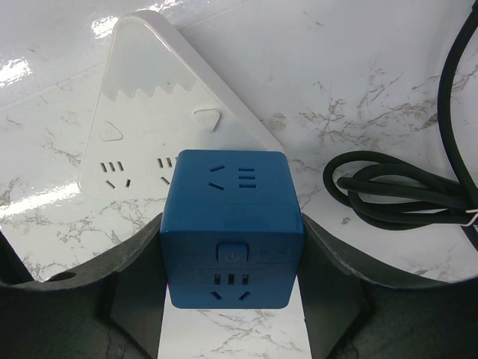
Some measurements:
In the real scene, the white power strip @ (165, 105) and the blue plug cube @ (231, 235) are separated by 9.5 cm, point to point.
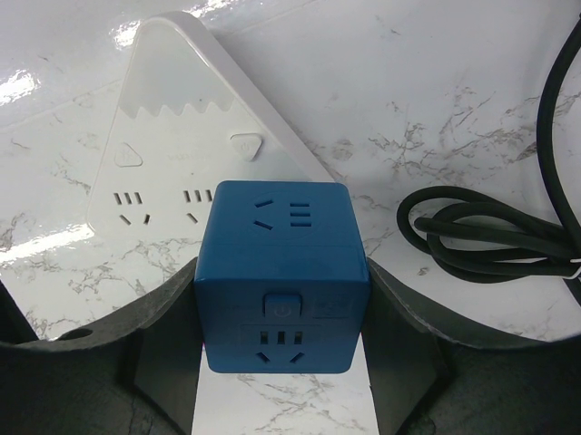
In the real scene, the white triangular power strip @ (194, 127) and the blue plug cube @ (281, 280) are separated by 9.6 cm, point to point.
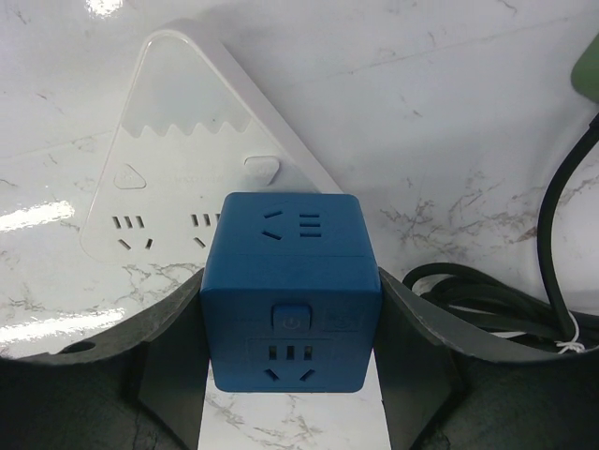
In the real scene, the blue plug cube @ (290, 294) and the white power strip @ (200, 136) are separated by 8.8 cm, point to point.
